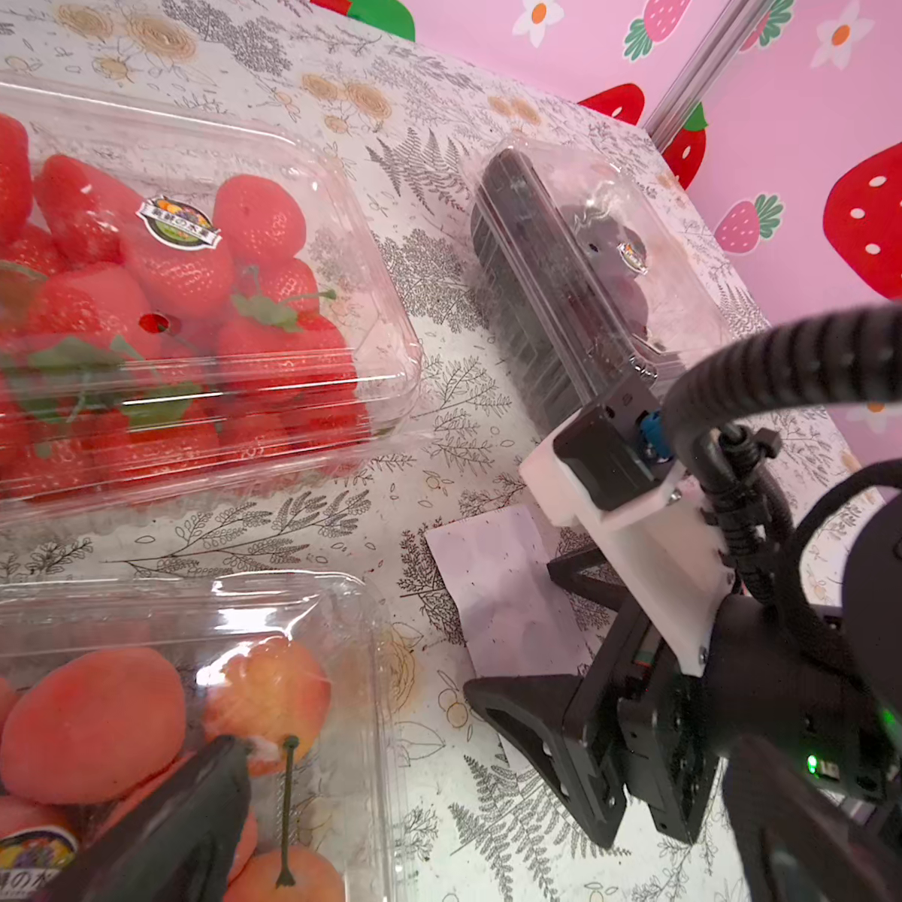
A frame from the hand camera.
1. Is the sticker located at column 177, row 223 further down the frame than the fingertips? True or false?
False
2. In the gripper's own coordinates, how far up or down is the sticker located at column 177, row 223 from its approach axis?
Up 0.079 metres
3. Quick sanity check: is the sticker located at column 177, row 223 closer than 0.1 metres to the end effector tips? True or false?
False
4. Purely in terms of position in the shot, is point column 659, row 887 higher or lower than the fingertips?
Lower
